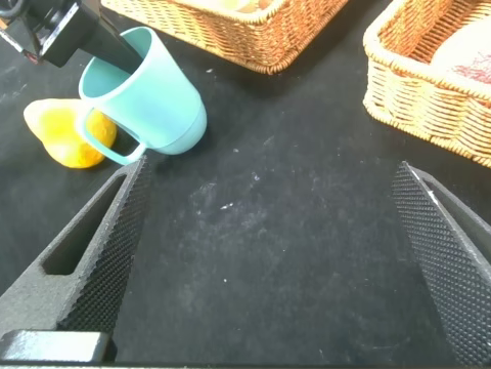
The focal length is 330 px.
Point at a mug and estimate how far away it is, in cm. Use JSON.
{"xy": [150, 100], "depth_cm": 26.6}
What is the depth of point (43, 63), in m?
0.51
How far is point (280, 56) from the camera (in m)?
0.34
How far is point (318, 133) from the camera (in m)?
0.30
